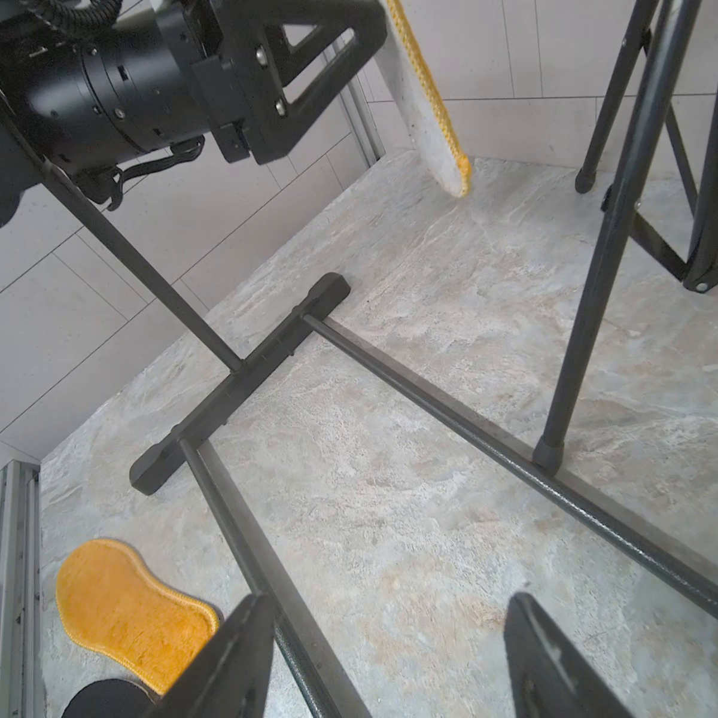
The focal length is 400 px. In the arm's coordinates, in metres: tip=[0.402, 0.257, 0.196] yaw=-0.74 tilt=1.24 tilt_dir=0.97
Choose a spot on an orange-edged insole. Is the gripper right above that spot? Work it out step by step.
Orange-edged insole: at (148, 626)
Going straight down, the gripper lands at: (510, 706)
Offset right in the picture ≈ -0.289 m
Offset up in the picture ≈ 0.060 m
Picture right, in the arm's axes = (cos(yaw), sin(yaw)) = (cos(-0.74), sin(-0.74)) = (0.738, -0.674)
Picture up, in the arm's axes = (-sin(yaw), cos(yaw)) = (0.674, 0.738)
Move = offset right × picture right + offset up × picture up = -0.289 × (0.738, -0.674) + 0.060 × (0.674, 0.738) = (-0.173, 0.239) m
Target = tip + move = (0.402, 0.257) + (-0.173, 0.239) = (0.229, 0.496) m
Distance to move = √((-0.173)² + 0.239²) = 0.295 m
Lined up (within 0.02 m)? 0.295 ≥ 0.02, so no
